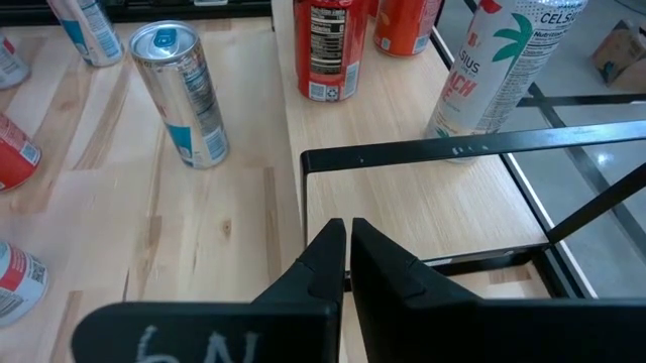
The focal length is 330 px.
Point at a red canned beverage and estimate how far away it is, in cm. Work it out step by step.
Location: (407, 16)
Edges: (375, 28), (431, 28)
Span in the image = 431 - 375 = 56 px
Real span ≈ 6.1 cm
Distance from the camera = focal length × real span / span in the image = 330 × 6.1 / 56 = 35.9 cm
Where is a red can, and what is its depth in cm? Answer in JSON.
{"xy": [330, 20], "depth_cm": 25.8}
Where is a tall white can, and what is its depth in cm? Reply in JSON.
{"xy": [519, 28], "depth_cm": 19.4}
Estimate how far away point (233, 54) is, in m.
0.46
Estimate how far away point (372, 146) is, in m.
0.13
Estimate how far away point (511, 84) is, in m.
0.22
